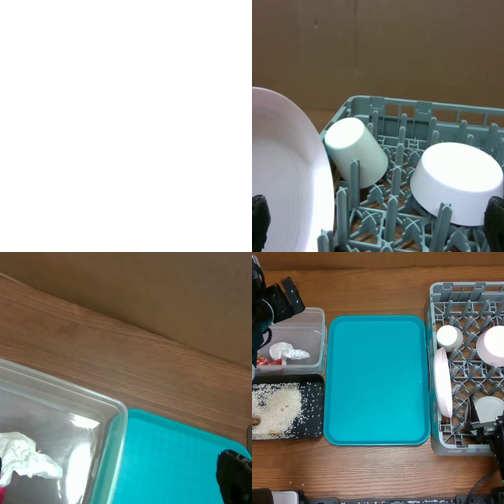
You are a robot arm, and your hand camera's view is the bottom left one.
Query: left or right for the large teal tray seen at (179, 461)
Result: right
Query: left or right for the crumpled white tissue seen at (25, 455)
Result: left
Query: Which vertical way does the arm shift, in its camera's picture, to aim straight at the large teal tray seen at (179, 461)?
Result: down
